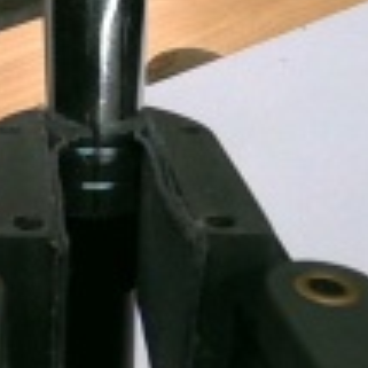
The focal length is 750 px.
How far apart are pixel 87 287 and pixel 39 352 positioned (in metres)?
0.015

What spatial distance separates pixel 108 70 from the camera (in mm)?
91

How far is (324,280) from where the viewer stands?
7.7 cm

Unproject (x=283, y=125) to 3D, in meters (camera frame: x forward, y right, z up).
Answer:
(0.337, 0.041, 0.026)

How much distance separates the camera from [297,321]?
0.070m

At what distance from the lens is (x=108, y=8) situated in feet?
0.293

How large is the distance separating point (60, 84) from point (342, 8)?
37.5cm

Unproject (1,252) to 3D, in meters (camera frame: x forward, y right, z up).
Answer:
(0.073, -0.018, -0.007)

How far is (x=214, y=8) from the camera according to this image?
42.7 centimetres

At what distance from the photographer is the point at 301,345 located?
68 millimetres

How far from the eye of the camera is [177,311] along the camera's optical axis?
0.268ft

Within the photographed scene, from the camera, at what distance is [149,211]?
89mm

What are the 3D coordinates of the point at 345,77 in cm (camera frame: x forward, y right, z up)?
(36.5, 7.2, 5.0)

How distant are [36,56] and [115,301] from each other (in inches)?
12.20

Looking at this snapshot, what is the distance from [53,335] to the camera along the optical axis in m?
0.077

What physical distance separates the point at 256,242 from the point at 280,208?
228mm

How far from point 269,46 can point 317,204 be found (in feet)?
0.333
